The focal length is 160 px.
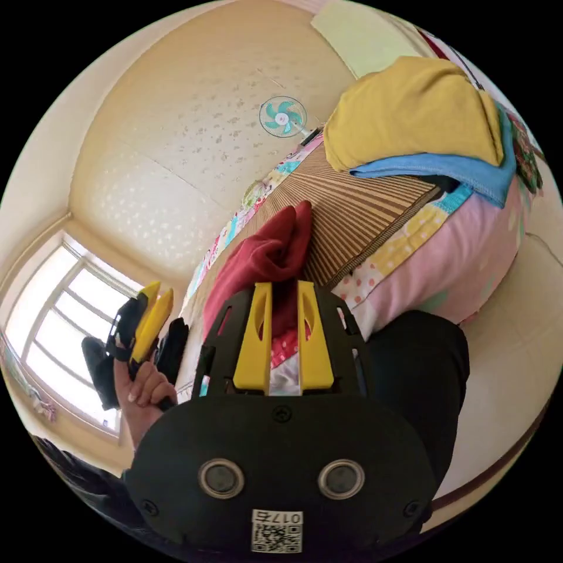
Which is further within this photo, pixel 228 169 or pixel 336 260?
pixel 228 169

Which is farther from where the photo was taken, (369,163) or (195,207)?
(195,207)

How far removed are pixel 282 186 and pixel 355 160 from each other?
0.694m

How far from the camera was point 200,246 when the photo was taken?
1.991 meters

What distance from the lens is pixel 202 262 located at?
1.944 metres

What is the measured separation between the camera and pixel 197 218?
176.6 cm

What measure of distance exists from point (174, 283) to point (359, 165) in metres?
2.680

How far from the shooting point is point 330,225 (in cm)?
34.5

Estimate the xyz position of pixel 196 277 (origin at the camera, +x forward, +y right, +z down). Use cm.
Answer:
(178.3, -101.6, -12.2)

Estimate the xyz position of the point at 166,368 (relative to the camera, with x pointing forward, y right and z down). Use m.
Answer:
(0.725, -0.653, 0.451)

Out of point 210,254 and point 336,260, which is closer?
point 336,260

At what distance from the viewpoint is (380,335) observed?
0.682ft

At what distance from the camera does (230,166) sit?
146.6 cm

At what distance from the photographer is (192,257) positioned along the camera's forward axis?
2070 mm

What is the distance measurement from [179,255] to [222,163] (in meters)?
1.325

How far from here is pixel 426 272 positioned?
0.172 meters

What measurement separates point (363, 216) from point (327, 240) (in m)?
0.088

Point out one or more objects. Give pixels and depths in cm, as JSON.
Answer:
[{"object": "striped bamboo mat", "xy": [363, 205], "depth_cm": 28.9}]
